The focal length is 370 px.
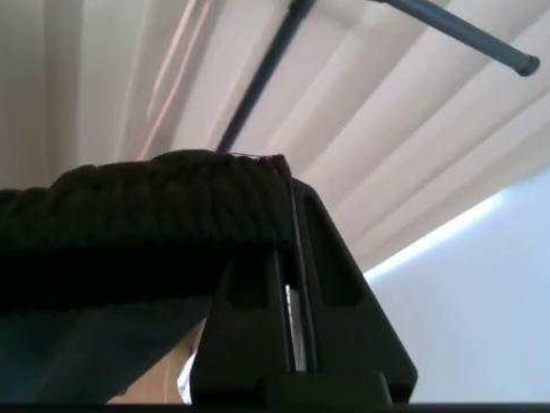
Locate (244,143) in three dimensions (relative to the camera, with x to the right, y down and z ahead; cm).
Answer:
(-7.8, -15.8, 94.8)

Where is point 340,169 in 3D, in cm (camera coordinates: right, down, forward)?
(18.8, -10.6, 108.4)

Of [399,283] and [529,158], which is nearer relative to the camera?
[529,158]

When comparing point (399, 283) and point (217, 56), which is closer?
point (217, 56)

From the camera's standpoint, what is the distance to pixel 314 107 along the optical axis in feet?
2.888

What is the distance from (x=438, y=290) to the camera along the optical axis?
1310 millimetres

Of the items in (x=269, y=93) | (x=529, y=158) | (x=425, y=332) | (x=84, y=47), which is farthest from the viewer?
(x=425, y=332)

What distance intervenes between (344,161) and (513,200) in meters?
0.535

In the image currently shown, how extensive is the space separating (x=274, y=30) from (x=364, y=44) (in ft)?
0.601

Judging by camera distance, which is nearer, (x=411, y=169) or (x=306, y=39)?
(x=306, y=39)

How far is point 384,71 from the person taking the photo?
0.809 meters

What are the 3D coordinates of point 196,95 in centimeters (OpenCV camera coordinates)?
(-17.9, -25.1, 83.6)

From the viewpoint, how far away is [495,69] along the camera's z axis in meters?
0.829

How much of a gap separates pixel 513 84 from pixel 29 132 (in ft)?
3.744

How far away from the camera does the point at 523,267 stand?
1.084 metres

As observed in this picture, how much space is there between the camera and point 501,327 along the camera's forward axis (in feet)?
3.625

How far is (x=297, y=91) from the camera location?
83.2 cm

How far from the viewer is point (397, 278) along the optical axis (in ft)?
4.864

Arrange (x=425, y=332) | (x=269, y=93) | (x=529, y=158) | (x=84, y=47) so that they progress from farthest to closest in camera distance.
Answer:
(x=425, y=332) > (x=529, y=158) > (x=269, y=93) > (x=84, y=47)

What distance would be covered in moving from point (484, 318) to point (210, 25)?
1.113 meters

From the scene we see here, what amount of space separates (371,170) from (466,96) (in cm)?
30.7

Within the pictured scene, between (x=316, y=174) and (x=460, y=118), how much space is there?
1.274 feet

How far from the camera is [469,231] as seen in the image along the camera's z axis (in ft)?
4.102
